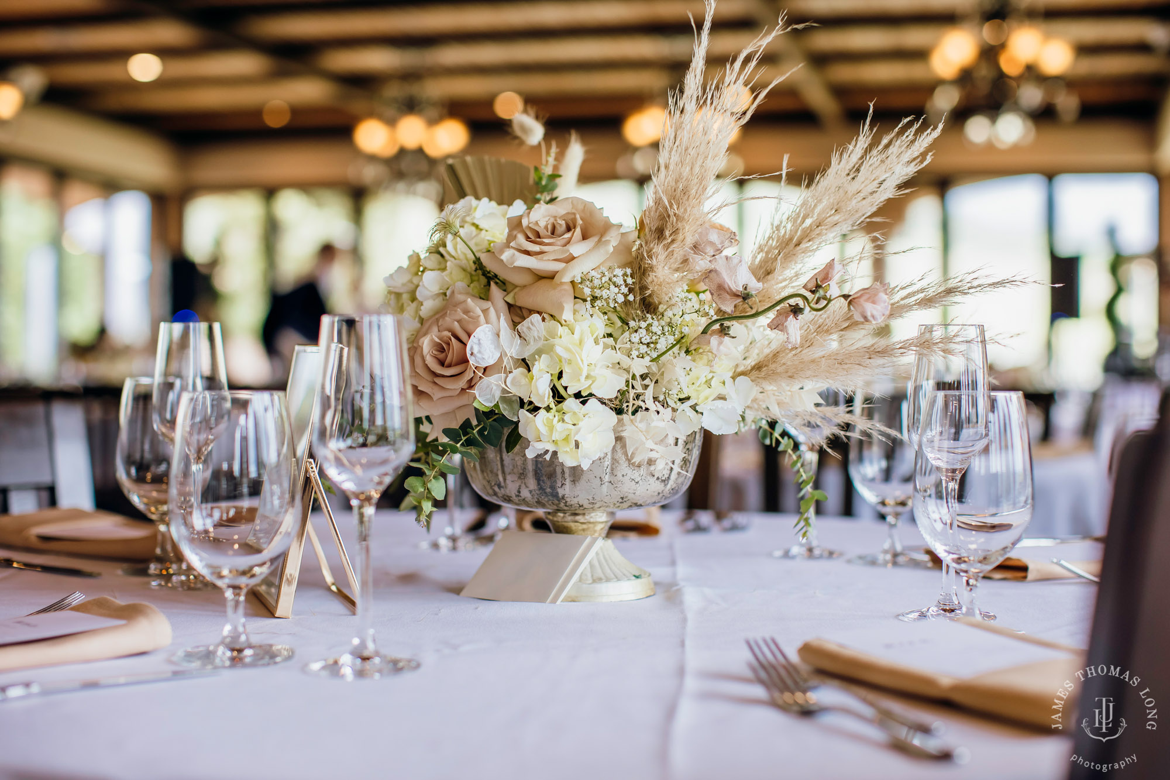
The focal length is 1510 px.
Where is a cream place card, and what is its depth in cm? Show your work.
Position in the image: (531, 567)
Edges: (460, 594), (604, 540)
Span in pixels = sqrt((604 - 460)^2 + (594 - 540)^2) = 154 px
Actual span: about 11.2 cm
Distance = focal length * actual span / span in pixels = 1510 * 11.2 / 154 = 109.8 cm
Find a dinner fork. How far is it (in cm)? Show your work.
Position in the image: (807, 703)
Edges: (749, 663), (962, 759)
Span in pixels = sqrt((962 - 749)^2 + (759 - 663)^2) = 234 px
Actual span: about 13.1 cm
Distance = focal length * actual span / span in pixels = 1510 * 13.1 / 234 = 84.5 cm
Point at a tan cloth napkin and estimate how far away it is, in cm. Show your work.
Position in the image: (962, 692)
Edges: (800, 659), (1055, 694)
Span in pixels = sqrt((1055 - 800)^2 + (694 - 659)^2) = 257 px
Actual span: about 14.1 cm
Distance = focal length * actual span / span in pixels = 1510 * 14.1 / 257 = 82.8 cm
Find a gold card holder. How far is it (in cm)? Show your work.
Position in the image: (310, 492)
Edges: (289, 616), (310, 347)
Span in pixels = sqrt((310 - 289)^2 + (616 - 347)^2) = 270 px
Actual span: about 19.4 cm
Distance = focal length * actual span / span in pixels = 1510 * 19.4 / 270 = 108.5 cm
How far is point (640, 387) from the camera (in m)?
1.071
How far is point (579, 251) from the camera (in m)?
1.054
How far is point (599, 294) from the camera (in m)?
1.068
